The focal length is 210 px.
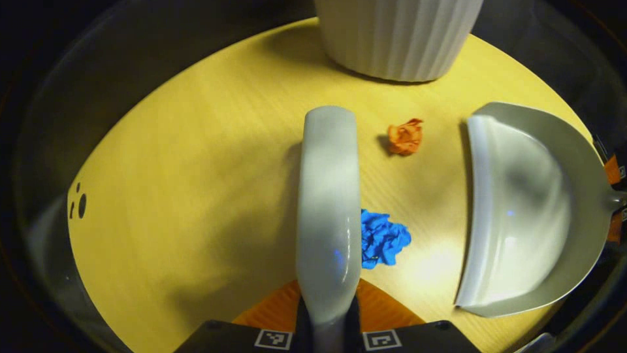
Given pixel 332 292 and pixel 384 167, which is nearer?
pixel 332 292

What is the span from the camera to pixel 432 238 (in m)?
0.14

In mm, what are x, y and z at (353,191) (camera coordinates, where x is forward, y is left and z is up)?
(110, -22, -9)

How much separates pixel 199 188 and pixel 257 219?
6.6 centimetres

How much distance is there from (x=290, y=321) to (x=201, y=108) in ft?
0.79

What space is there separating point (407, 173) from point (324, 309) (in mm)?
134

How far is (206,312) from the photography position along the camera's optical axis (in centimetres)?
13.8

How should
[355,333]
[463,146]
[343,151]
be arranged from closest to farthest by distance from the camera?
1. [355,333]
2. [343,151]
3. [463,146]

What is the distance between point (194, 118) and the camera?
0.20 metres

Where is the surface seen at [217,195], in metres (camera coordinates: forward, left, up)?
(0.172, 0.085, -0.018)

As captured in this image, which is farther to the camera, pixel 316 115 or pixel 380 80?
pixel 380 80

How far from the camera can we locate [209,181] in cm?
17.4

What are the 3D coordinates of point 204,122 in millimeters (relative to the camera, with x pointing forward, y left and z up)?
(195, 116, 66)

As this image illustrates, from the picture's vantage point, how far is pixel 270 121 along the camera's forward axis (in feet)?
0.62

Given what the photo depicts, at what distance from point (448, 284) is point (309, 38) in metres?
0.37

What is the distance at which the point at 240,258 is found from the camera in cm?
15.4

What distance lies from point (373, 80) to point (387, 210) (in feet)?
0.52

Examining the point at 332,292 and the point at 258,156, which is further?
the point at 258,156

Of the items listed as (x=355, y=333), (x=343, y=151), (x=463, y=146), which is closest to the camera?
(x=355, y=333)

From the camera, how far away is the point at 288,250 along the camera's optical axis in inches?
6.08

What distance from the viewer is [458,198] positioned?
152mm

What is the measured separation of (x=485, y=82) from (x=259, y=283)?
386 millimetres

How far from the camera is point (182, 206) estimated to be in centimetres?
17.0
